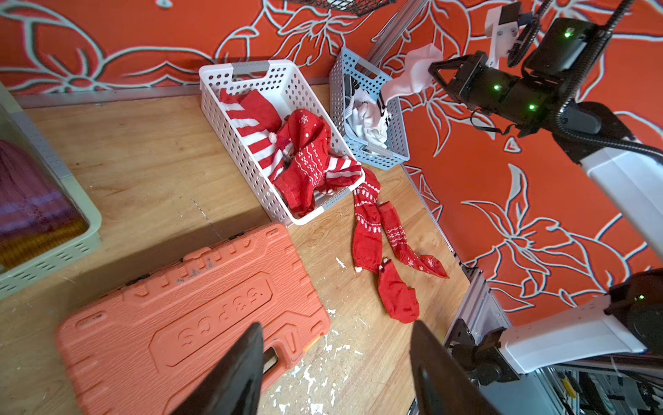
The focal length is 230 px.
camera to the orange case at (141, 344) distance pls
Tell me briefly.
Answer:
Estimated at 250 mm.
Do the fingers need to come up or go down in the wrist cam's view to aim at the orange case? Tell me briefly.
Answer:
Down, toward the orange case.
